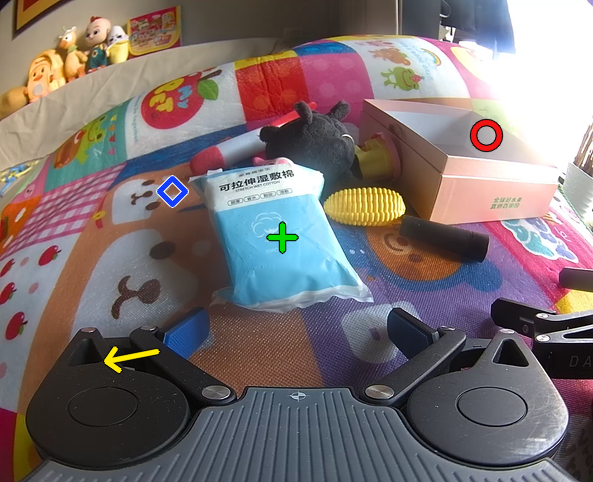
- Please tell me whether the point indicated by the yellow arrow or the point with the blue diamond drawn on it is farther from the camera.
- the point with the blue diamond drawn on it
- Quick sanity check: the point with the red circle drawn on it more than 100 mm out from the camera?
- yes
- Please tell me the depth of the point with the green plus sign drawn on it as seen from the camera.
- around 145 mm
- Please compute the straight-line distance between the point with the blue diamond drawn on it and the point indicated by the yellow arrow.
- around 242 mm
